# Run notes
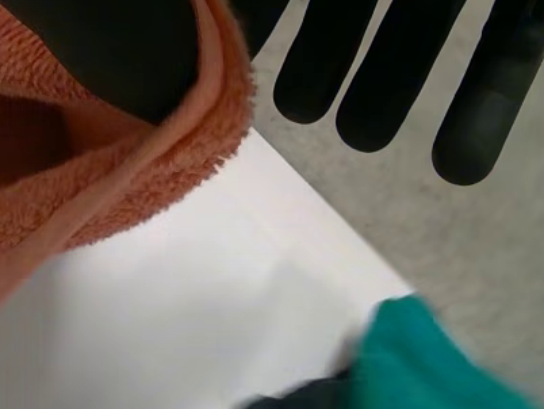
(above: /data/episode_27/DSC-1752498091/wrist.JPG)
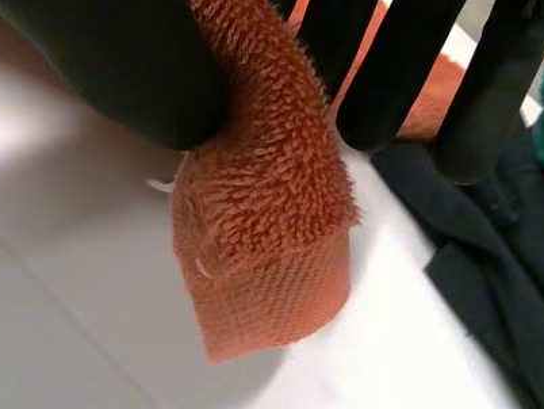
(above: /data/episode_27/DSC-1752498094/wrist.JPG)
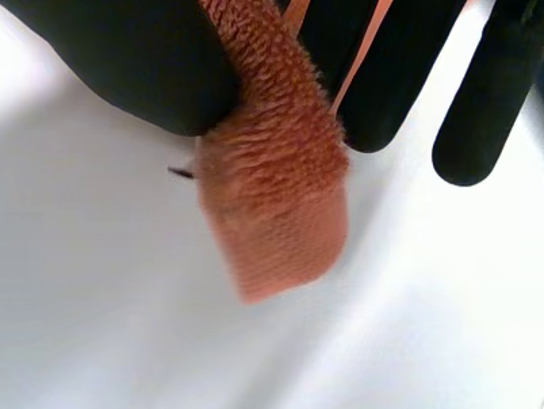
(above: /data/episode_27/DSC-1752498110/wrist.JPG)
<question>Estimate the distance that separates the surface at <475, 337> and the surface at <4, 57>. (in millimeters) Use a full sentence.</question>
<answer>The actual distance between the surface at <475, 337> and the surface at <4, 57> is close to 209 mm.</answer>
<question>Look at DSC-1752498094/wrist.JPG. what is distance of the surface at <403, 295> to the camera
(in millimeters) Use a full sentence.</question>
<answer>Measured from the camera, the surface at <403, 295> is 192 mm away.</answer>
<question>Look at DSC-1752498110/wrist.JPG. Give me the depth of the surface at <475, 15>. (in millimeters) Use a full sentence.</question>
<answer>By my estimate, the surface at <475, 15> is 246 mm from the camera.</answer>
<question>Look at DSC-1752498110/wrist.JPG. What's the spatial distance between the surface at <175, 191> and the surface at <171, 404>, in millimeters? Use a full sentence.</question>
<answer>Between the surface at <175, 191> and the surface at <171, 404>, the distance is 70 mm.</answer>
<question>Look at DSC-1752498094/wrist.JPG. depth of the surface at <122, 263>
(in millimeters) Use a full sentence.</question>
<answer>The distance between the lens and the surface at <122, 263> is 138 mm.</answer>
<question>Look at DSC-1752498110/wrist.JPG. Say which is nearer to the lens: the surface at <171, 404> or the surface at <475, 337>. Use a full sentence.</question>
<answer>Comparing the surface at <171, 404> and the surface at <475, 337>, the smaller distance from the camera belongs to the surface at <171, 404>.</answer>
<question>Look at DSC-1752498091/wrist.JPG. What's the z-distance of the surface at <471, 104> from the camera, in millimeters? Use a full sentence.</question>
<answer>From the lens, the surface at <471, 104> is about 112 mm away.</answer>
